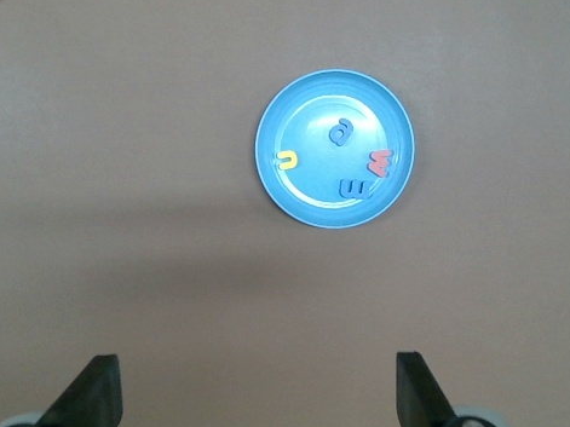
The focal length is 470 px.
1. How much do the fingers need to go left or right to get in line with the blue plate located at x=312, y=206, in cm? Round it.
right: 4 centimeters
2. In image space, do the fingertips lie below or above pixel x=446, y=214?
below
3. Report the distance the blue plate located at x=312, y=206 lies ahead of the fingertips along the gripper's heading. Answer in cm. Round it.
44 centimeters
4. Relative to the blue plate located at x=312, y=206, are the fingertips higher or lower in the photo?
lower
